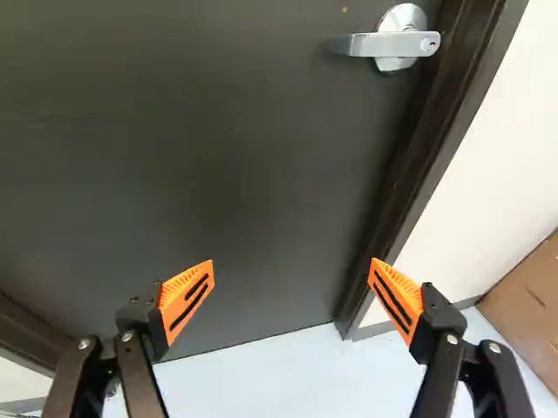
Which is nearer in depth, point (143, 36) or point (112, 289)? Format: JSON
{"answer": "point (143, 36)"}
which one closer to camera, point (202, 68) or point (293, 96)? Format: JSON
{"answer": "point (202, 68)"}
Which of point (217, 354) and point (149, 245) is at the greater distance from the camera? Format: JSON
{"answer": "point (217, 354)"}
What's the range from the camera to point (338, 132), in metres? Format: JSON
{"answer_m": 0.381}
